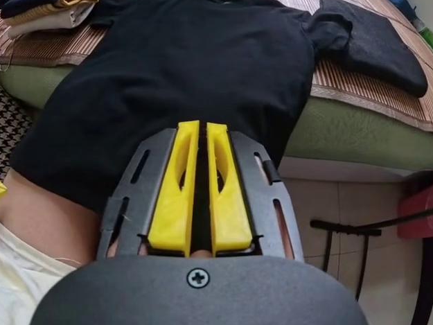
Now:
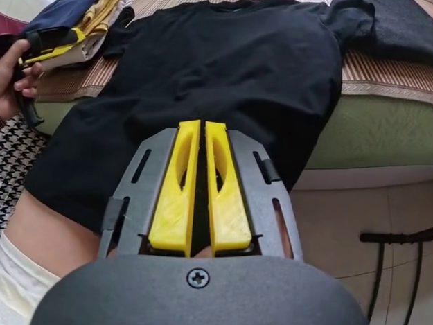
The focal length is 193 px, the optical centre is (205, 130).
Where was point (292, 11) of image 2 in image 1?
[277, 13]
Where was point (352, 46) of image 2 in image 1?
[325, 56]
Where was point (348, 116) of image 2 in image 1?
[312, 114]
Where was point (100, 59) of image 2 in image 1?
[86, 28]
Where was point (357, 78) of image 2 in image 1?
[325, 84]
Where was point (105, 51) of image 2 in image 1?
[93, 20]
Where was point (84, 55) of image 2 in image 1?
[72, 22]
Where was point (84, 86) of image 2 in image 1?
[67, 54]
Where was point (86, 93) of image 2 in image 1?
[70, 60]
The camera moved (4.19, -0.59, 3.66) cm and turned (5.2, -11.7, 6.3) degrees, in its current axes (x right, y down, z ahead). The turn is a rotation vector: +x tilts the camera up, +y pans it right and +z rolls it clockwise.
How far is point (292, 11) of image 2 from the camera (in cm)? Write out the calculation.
Match in image 1: (277, 13)
Lens distortion: too large to triangulate
Depth by eye ≈ 43.4 cm
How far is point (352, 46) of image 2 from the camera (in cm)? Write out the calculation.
Match in image 1: (325, 56)
Lens distortion: too large to triangulate
Depth by eye ≈ 30.6 cm
